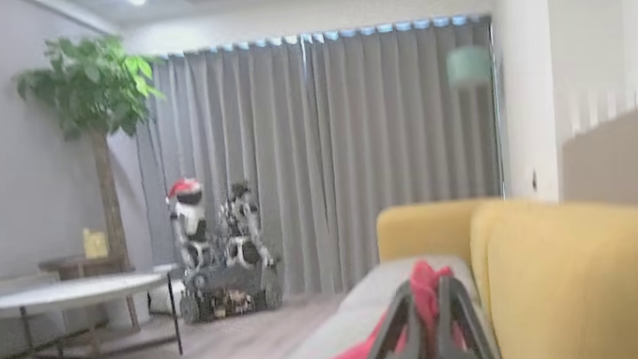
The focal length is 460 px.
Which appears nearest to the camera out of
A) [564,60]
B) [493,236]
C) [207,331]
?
[493,236]

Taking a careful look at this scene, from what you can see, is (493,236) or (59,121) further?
(59,121)

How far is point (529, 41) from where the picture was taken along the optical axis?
210.4 cm

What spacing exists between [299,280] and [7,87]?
7.365 ft

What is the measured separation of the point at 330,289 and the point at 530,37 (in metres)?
2.543

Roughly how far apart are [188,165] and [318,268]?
1387 mm

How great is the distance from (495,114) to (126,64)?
266.9cm

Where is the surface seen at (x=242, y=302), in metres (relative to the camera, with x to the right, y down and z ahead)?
(-0.541, 0.876, 3.403)

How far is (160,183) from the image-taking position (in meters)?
4.332

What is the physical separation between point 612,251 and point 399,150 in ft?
11.043

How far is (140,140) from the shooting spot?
169.96 inches

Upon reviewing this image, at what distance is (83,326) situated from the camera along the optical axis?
133.67 inches

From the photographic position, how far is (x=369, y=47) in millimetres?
3910

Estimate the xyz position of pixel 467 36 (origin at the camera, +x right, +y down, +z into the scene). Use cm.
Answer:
(116.4, -112.9, 368.6)

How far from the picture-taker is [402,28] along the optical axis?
3.841 m

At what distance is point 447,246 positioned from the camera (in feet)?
9.068

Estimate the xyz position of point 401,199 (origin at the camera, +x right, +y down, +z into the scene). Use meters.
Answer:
(0.660, 0.157, 3.761)

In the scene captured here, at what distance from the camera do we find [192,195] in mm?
3912

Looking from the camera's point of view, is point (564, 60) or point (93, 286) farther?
point (93, 286)

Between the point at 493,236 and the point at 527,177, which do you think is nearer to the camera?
the point at 493,236

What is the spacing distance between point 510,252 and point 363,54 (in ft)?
10.619

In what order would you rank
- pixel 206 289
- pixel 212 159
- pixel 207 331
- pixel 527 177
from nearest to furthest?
pixel 527 177
pixel 207 331
pixel 206 289
pixel 212 159

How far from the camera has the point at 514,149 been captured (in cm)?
275.7
